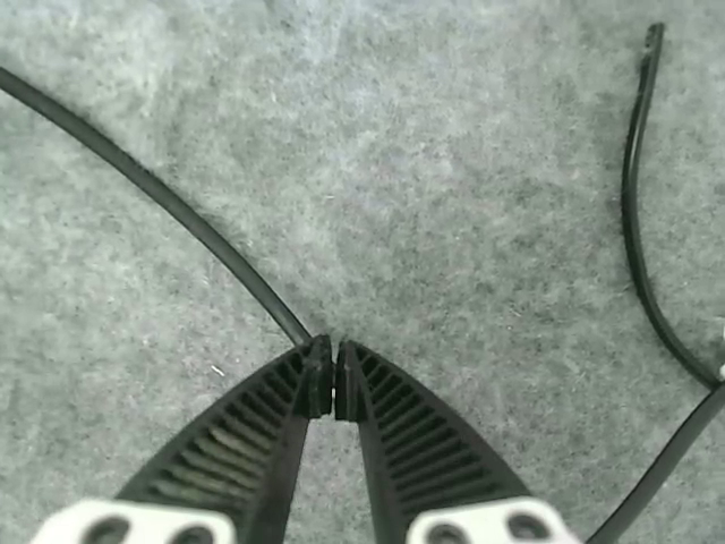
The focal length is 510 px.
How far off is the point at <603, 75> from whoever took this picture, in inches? 5.9
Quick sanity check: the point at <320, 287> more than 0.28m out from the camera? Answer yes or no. No.
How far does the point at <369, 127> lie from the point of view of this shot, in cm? 14.8
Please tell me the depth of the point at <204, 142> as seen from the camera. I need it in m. 0.146
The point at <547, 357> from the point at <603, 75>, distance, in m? 0.085
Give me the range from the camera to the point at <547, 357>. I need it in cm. 15.7
